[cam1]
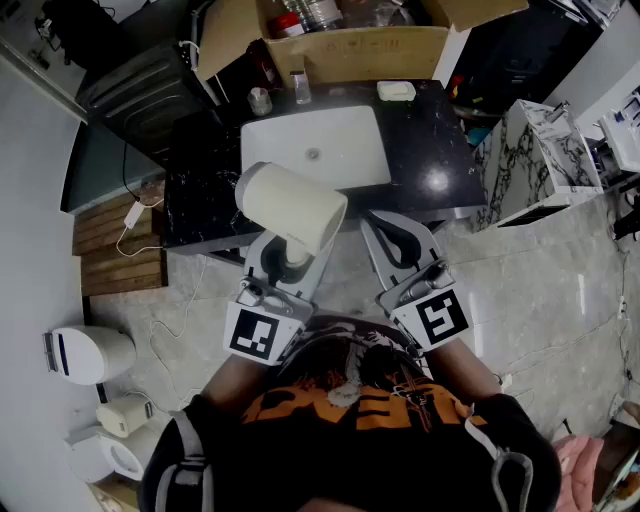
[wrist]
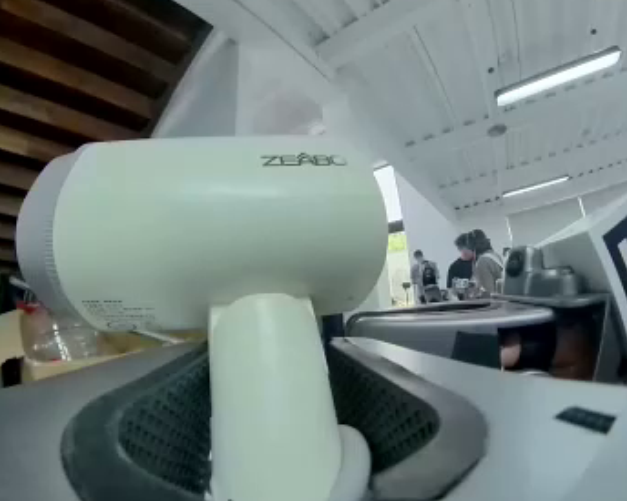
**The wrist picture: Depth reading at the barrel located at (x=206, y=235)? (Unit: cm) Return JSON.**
{"value_cm": 7.7}

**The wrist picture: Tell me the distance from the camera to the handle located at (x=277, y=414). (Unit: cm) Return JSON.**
{"value_cm": 6.7}

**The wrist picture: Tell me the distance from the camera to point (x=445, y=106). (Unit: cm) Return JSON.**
{"value_cm": 240.1}

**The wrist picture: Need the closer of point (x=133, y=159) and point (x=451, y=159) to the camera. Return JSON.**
{"value": "point (x=133, y=159)"}

